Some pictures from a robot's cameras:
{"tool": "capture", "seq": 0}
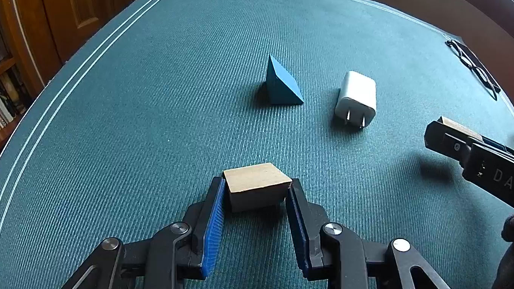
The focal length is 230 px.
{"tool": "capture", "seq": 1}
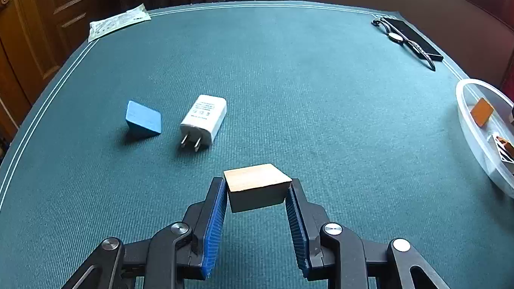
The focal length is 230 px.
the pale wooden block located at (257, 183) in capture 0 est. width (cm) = 3.3
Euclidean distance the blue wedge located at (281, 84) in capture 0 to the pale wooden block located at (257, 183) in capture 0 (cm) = 7.8
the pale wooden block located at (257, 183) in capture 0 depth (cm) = 11.6
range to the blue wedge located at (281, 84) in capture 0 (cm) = 16.4
